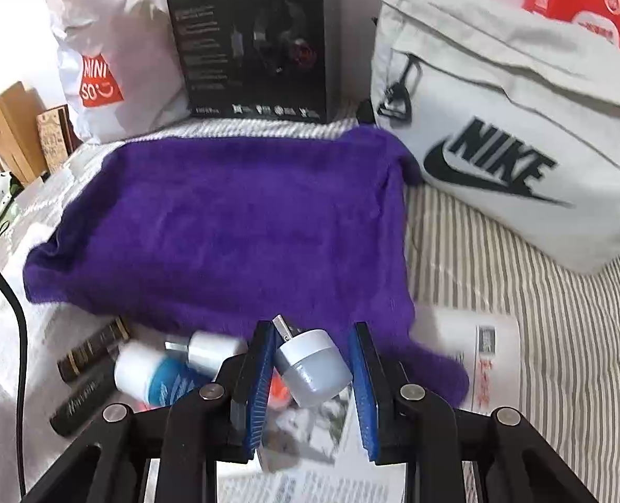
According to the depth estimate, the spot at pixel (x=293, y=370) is 10.2 cm from the camera.
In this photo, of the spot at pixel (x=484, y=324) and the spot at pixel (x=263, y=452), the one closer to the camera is the spot at pixel (x=263, y=452).
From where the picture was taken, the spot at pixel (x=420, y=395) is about 7.2 cm away.
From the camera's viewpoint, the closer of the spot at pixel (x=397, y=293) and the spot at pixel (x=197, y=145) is the spot at pixel (x=397, y=293).
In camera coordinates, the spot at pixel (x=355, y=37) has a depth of 36.1 cm.
